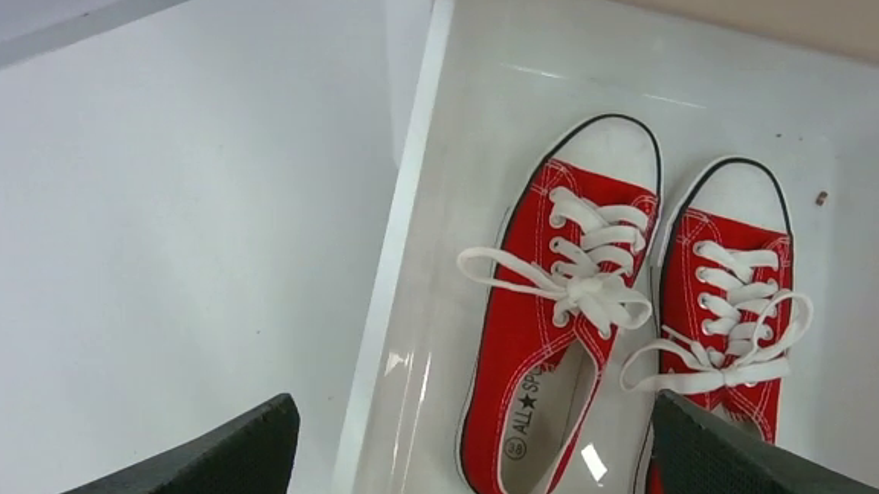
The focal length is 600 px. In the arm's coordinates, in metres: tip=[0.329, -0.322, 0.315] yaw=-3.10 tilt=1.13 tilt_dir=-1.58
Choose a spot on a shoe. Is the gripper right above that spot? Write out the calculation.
Shoe: at (579, 229)
Going straight down, the gripper lands at: (434, 451)
Error right in the picture ≈ 0.077 m
Error up in the picture ≈ 0.121 m
Picture right, in the arm's axes = (cos(yaw), sin(yaw)) = (cos(-3.10), sin(-3.10)) = (-0.999, -0.042)
Picture up, in the arm's axes = (-sin(yaw), cos(yaw)) = (0.042, -0.999)
Move = error right · picture right + error up · picture up = 0.077 · (-0.999, -0.042) + 0.121 · (0.042, -0.999) = (-0.072, -0.124) m
Target = tip + move = (0.329, -0.322) + (-0.072, -0.124) = (0.257, -0.446) m
Length of the move = √((-0.072)² + (-0.124)²) = 0.143 m
Lined up (within 0.02 m)? 0.143 ≥ 0.02, so no
